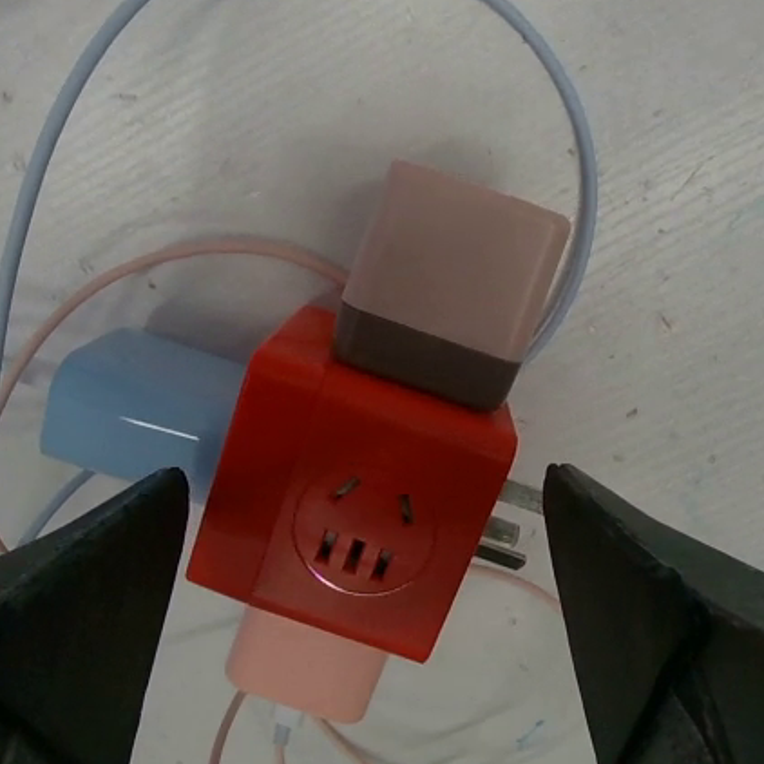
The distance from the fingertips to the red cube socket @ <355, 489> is 0.4 centimetres.
